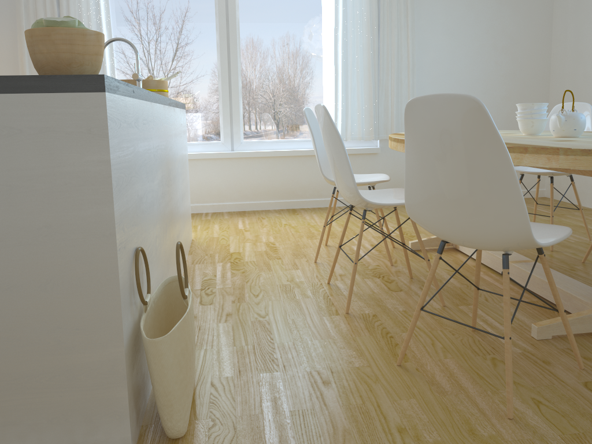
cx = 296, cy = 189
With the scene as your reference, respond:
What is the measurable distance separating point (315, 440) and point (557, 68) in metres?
4.60

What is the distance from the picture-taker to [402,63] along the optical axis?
4655 mm

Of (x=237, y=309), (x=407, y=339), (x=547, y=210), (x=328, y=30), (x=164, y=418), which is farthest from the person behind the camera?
(x=328, y=30)

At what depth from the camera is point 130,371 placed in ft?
4.32

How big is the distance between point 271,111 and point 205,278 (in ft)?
7.64

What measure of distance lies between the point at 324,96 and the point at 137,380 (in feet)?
12.1

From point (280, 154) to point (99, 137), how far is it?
3477 mm

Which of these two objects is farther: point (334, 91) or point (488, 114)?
point (334, 91)

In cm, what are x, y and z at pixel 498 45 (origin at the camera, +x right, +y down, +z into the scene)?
(190, -136, 482)

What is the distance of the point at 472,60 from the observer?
481cm

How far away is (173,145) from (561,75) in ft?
12.7

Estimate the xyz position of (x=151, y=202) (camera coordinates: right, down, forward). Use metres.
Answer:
(-0.51, 0.04, 1.79)

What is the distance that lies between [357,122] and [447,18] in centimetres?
129

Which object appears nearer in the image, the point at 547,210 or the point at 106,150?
the point at 106,150

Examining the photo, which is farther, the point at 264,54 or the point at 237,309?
the point at 264,54

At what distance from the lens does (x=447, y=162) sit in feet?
4.78

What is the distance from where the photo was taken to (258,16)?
15.0 feet

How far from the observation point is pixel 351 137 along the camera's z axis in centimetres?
462

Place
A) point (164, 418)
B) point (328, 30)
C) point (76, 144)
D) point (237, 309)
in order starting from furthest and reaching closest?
point (328, 30)
point (237, 309)
point (164, 418)
point (76, 144)

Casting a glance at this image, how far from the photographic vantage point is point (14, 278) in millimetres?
1192

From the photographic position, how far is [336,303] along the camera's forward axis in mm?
2325

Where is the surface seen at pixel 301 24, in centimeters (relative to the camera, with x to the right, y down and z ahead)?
(5, -150, 464)

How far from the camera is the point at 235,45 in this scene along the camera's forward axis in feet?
14.9
